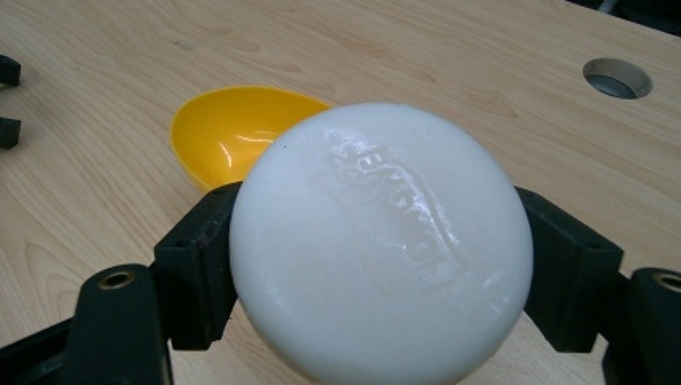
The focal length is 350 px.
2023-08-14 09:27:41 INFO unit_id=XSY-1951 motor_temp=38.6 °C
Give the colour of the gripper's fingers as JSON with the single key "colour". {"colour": "black"}
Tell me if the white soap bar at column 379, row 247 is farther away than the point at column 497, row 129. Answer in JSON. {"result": false}
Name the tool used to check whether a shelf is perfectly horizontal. A spirit level
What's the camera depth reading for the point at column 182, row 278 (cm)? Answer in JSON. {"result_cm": 6.6}
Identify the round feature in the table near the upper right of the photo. It is a round hole cut through the tabletop.
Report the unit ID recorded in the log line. XSY-1951
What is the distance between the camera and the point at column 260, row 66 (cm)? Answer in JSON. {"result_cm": 29.9}
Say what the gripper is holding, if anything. The gripper is holding a round white bar of soap.
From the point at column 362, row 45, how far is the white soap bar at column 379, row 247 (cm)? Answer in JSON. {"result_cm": 27.9}
